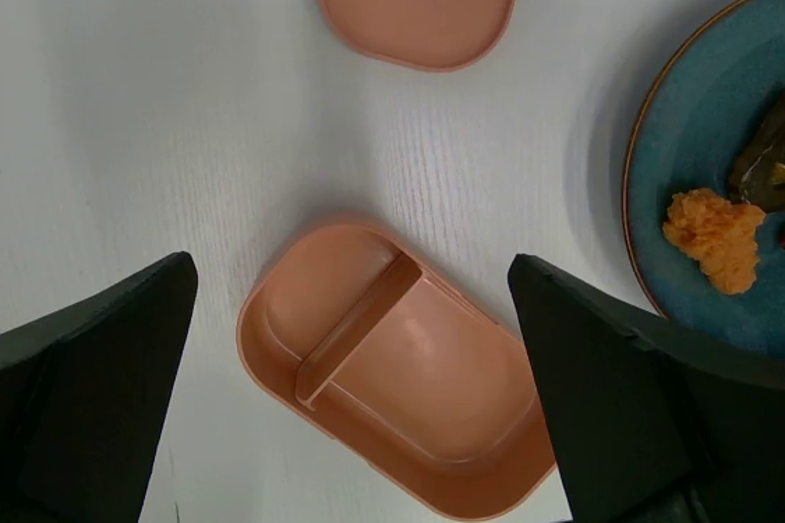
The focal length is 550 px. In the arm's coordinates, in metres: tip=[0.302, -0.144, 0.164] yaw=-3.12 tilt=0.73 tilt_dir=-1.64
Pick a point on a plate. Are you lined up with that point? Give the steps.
Plate: at (706, 103)
Spot straight below the gripper: (336, 194)
Gap right in the picture ≈ 0.201 m
Gap up in the picture ≈ 0.053 m
Picture right, in the arm's axes = (cos(yaw), sin(yaw)) = (cos(-3.12), sin(-3.12)) = (-1.000, -0.022)
Picture up, in the arm's axes = (-sin(yaw), cos(yaw)) = (0.022, -1.000)
Move = gap right × picture right + gap up × picture up = 0.201 × (-1.000, -0.022) + 0.053 × (0.022, -1.000) = (-0.200, -0.057) m
Goal = tip + move = (0.302, -0.144) + (-0.200, -0.057) = (0.102, -0.201) m
Distance to move = √((-0.200)² + (-0.057)²) = 0.208 m
Lined up (within 0.02 m)? 0.208 ≥ 0.02, so no
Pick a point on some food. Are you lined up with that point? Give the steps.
Food: at (713, 229)
Spot straight below the gripper: (336, 194)
Gap right in the picture ≈ 0.191 m
Gap up in the picture ≈ -0.012 m
Picture right, in the arm's axes = (cos(yaw), sin(yaw)) = (cos(-3.12), sin(-3.12)) = (-1.000, -0.022)
Picture up, in the arm's axes = (-sin(yaw), cos(yaw)) = (0.022, -1.000)
Move = gap right × picture right + gap up × picture up = 0.191 × (-1.000, -0.022) + (-0.012) × (0.022, -1.000) = (-0.191, 0.008) m
Goal = tip + move = (0.302, -0.144) + (-0.191, 0.008) = (0.111, -0.136) m
Distance to move = √((-0.191)² + 0.008²) = 0.191 m
Lined up (within 0.02 m)? 0.191 ≥ 0.02, so no
